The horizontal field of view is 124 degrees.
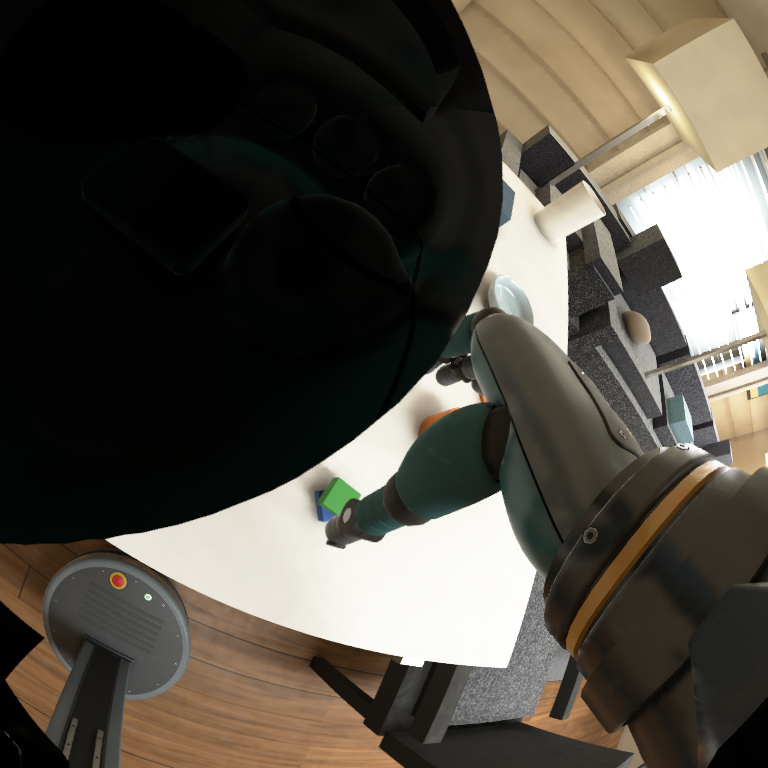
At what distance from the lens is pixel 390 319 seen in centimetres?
3.9

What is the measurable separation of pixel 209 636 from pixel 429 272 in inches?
52.51

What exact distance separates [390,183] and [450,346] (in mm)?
92

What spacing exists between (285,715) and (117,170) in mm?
1575

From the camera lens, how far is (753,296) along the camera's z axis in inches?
45.94

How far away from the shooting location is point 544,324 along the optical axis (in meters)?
0.755

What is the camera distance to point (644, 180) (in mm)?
1665

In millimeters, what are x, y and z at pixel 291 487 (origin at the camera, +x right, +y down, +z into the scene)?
(-96, 108, 351)

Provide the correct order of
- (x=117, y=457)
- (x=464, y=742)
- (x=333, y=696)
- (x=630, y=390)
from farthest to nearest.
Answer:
(x=630, y=390)
(x=333, y=696)
(x=464, y=742)
(x=117, y=457)

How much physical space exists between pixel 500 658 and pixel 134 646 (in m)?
0.903

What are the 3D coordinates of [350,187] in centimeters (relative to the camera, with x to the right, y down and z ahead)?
(-0.9, -5.5, 8.9)

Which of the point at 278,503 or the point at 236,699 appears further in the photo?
the point at 236,699

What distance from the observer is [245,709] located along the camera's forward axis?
0.824 metres

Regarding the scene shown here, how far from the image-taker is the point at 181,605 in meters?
0.759

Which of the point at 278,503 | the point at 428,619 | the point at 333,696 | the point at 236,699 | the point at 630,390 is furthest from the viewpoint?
the point at 630,390

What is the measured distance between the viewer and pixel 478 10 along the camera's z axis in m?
1.375

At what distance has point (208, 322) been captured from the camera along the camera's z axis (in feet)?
0.119

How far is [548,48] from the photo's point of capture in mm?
1443

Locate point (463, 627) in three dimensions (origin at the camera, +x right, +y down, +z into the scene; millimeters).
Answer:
(113, 347, 415)

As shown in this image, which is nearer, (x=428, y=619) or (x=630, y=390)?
(x=428, y=619)

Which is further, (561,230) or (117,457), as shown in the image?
(561,230)

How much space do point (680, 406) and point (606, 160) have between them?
180.9 centimetres

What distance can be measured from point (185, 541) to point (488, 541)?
0.411m
